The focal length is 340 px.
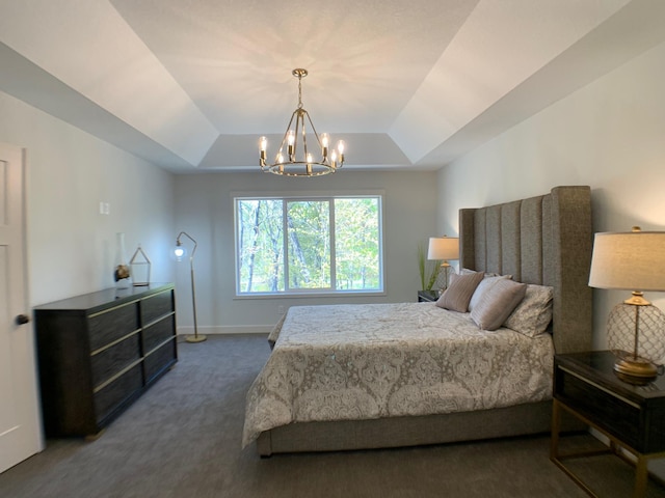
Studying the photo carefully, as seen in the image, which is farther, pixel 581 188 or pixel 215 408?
pixel 215 408

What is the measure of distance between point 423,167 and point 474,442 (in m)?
3.55

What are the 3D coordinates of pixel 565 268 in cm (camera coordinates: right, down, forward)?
(155, 13, 224)

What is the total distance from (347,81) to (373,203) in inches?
94.1

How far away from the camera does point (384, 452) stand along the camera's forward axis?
2.19m

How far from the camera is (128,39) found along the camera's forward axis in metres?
2.21

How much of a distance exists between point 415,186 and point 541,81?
9.32 feet

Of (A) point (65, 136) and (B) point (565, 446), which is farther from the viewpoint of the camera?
(A) point (65, 136)

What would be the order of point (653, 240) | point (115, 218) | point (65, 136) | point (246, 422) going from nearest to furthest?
point (653, 240) → point (246, 422) → point (65, 136) → point (115, 218)

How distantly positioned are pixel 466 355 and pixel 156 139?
11.0 ft

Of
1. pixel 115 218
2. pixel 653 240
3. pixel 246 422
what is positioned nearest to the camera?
pixel 653 240

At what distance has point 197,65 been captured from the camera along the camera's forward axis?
2.61 metres

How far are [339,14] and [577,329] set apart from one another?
2.51 m

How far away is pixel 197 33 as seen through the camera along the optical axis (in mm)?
2213

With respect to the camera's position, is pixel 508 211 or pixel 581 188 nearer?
pixel 581 188

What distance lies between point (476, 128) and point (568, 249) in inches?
56.8

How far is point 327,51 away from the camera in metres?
2.43

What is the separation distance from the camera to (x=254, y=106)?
11.1ft

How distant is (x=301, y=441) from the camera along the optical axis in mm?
2152

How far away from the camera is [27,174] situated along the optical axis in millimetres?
2254

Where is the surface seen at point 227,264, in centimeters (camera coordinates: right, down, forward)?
(-155, 22, 497)

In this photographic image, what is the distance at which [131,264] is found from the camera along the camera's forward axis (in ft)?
12.0

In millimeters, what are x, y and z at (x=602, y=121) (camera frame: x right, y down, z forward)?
(1734, -819, 2174)
